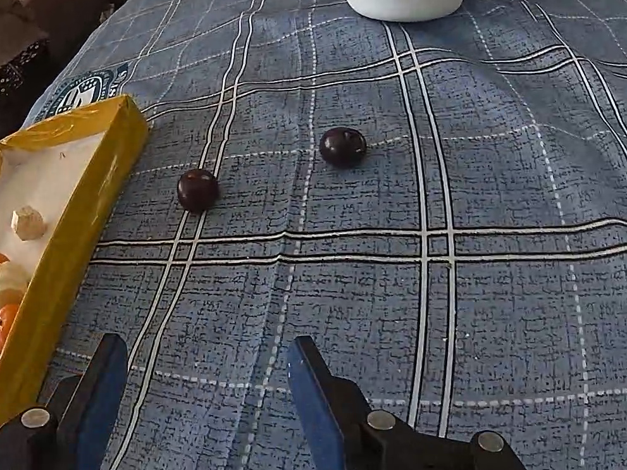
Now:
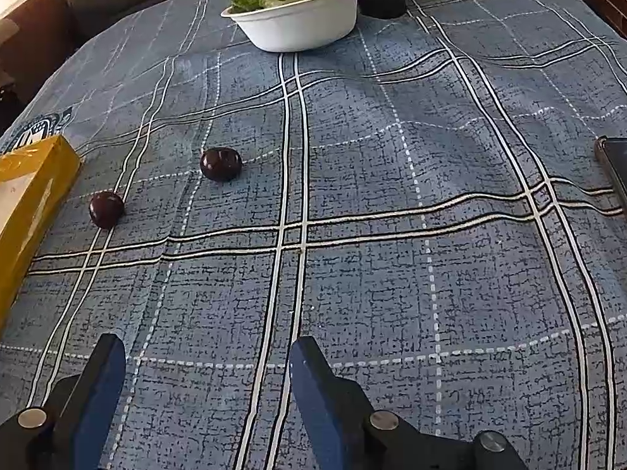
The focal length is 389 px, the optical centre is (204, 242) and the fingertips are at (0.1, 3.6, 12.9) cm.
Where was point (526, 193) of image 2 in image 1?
out of view
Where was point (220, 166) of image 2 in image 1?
[346, 150]
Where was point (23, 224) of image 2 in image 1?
[88, 202]
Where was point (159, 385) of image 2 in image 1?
[290, 422]
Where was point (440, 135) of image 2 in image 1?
[573, 144]
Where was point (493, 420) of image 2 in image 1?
[622, 461]
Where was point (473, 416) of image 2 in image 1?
[608, 457]
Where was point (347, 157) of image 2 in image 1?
[483, 155]
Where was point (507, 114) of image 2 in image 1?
out of view
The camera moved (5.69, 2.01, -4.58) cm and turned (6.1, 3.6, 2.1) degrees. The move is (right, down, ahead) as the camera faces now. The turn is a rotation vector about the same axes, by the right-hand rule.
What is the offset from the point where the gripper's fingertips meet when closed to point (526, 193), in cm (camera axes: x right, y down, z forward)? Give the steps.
Same point in image 1: out of view, so can't triangulate
Depth ≈ 16.1 cm
Right of the camera ≈ 18.0 cm
Down from the camera ≈ -2.7 cm
From the fingertips = (right, down, depth) − fingertips = (18.0, -2.7, 16.1) − (0.1, 3.6, 12.9) = (17.9, -6.3, 3.2) cm
Between the fingers? no
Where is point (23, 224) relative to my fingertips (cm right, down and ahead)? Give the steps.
Same point in image 1: (88, 202)
Lens distortion: too large to triangulate
Depth ≈ 31.9 cm
Right of the camera ≈ -16.2 cm
Down from the camera ≈ -1.6 cm
From the fingertips = (right, down, depth) − fingertips = (-16.2, -1.6, 31.9) − (0.1, 3.6, 12.9) = (-16.3, -5.2, 19.0) cm
Between the fingers? no
